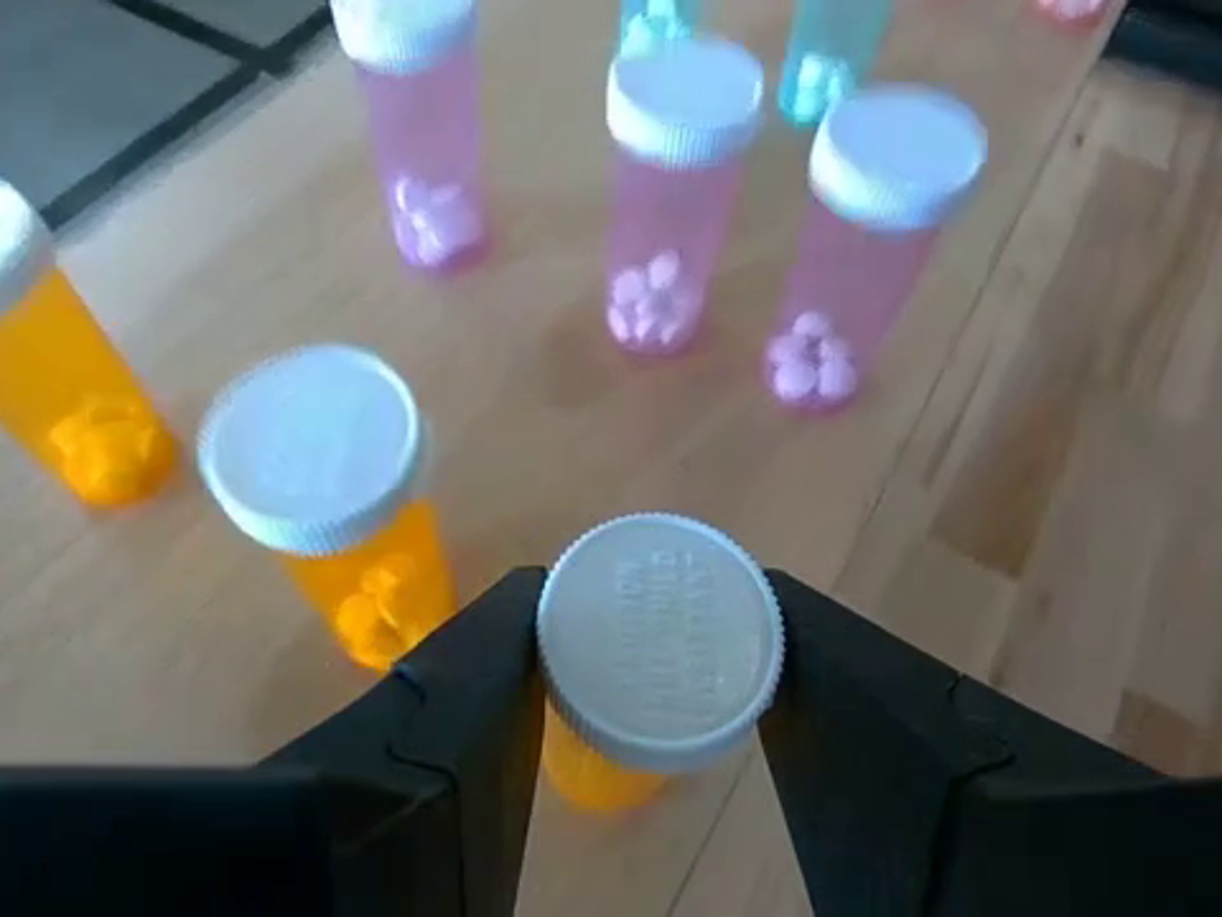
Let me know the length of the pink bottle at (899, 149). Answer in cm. 6.4
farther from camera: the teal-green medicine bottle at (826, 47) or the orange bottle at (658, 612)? teal-green medicine bottle
